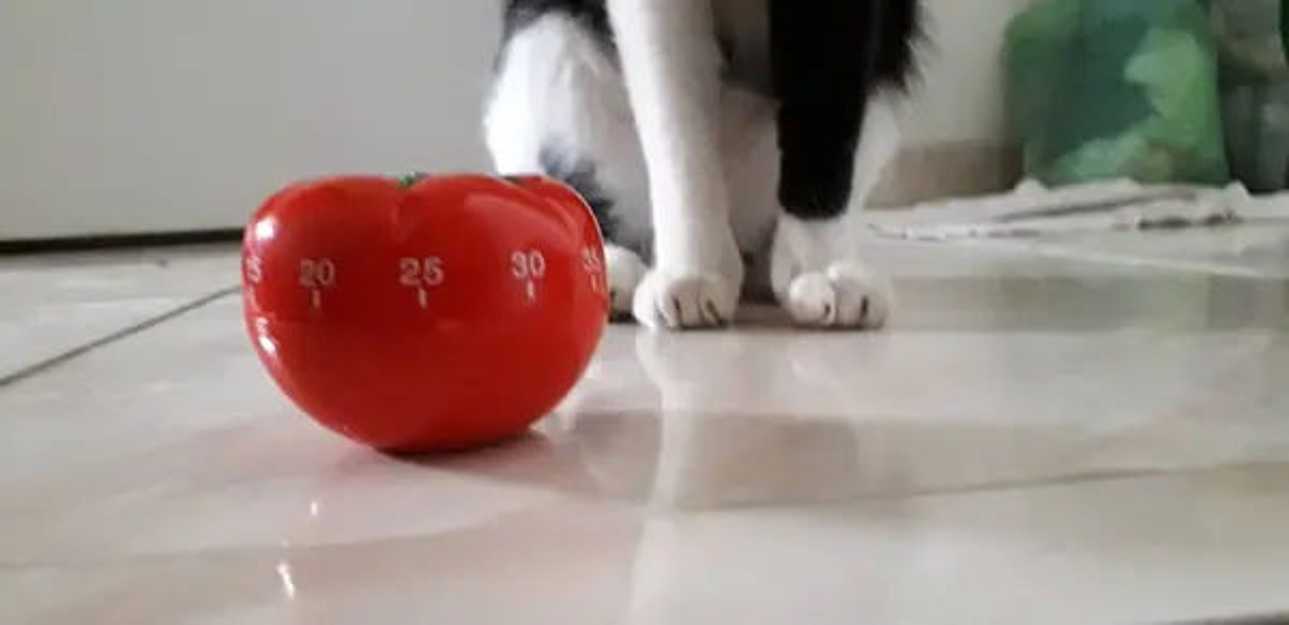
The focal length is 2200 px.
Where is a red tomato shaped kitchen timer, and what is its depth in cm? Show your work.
Position in the image: (424, 306)
Edge pixels: (248, 301), (604, 306)
Apparent size = √((604 − 248)² + (306 − 301)²) = 356 px
Real size ≈ 6.9 cm
Depth = focal length × real size / apparent size = 2200 × 6.9 / 356 = 42.6 cm
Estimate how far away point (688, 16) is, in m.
0.579
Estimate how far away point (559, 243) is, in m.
0.438
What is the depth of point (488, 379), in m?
0.429
